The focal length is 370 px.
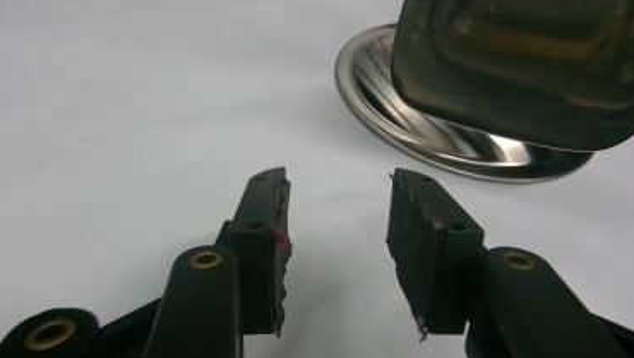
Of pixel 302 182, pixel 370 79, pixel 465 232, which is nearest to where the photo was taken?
pixel 465 232

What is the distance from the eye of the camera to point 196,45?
8.69 inches

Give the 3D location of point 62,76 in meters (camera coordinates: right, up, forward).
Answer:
(-0.132, 0.053, 0.189)

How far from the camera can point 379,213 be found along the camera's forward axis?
6.01 inches

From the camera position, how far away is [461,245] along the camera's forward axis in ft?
0.234

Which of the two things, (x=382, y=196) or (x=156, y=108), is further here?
(x=156, y=108)

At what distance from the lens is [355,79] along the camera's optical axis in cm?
20.6

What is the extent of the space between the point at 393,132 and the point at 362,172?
0.029m

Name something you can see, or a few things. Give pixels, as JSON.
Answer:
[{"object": "bowl", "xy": [532, 60]}]

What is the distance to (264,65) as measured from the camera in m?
0.214

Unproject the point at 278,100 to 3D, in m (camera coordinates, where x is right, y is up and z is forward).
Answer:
(-0.020, 0.041, 0.194)

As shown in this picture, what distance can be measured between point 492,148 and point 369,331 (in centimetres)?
11.0

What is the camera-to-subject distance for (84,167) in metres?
0.151

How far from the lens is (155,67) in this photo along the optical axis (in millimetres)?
202

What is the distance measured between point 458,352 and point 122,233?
0.402ft

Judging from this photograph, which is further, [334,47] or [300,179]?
[334,47]

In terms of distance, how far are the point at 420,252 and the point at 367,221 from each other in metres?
0.069

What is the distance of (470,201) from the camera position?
0.163 metres
